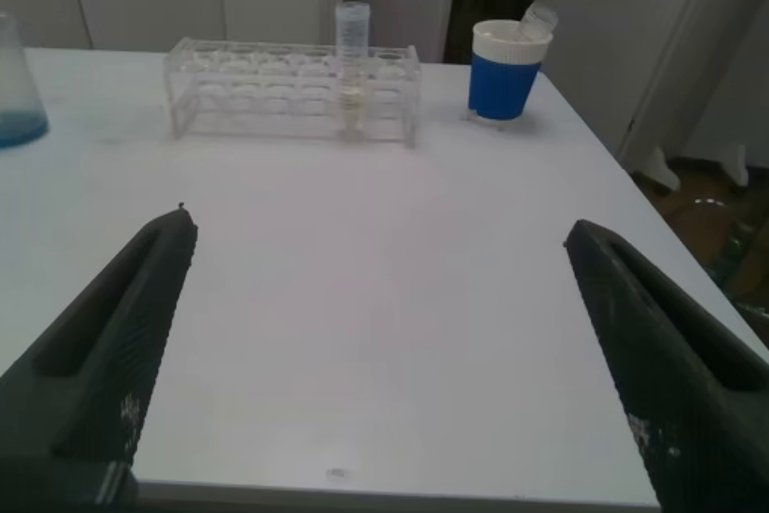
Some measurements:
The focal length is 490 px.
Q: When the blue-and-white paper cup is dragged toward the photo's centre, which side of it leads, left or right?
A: left
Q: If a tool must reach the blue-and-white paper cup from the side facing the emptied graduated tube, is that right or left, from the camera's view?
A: left
